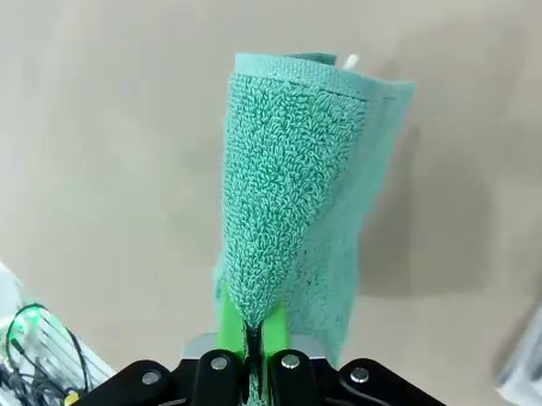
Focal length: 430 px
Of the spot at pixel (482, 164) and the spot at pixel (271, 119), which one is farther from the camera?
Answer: the spot at pixel (482, 164)
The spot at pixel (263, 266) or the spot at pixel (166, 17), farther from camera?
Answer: the spot at pixel (166, 17)
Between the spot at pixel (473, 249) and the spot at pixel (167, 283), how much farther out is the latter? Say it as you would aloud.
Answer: five inches
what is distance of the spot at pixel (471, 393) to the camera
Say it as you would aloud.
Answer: eleven inches
